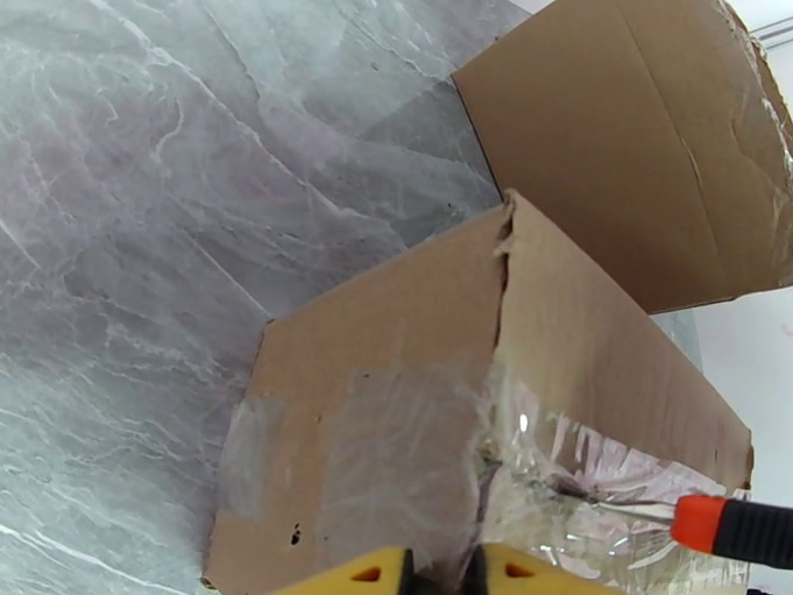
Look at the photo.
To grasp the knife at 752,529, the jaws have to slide right.
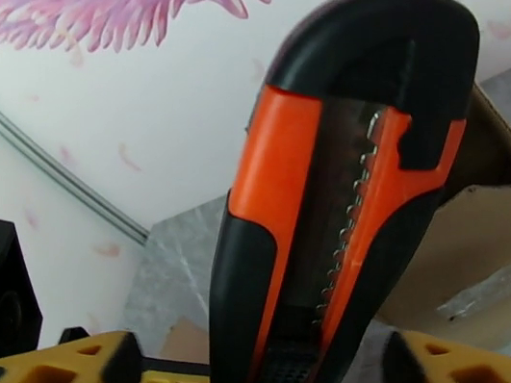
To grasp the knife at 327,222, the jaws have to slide right.
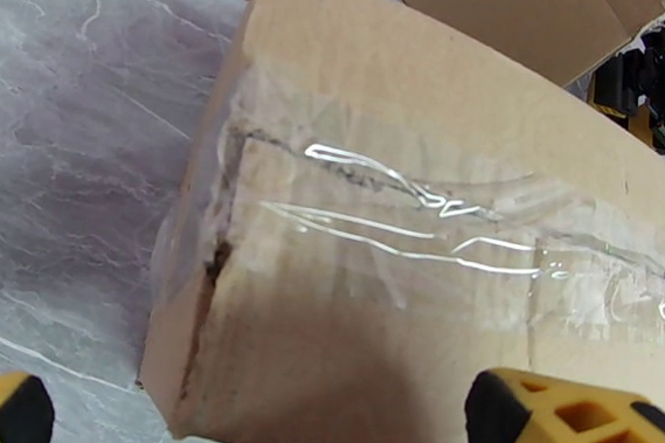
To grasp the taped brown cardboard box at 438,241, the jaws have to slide right.
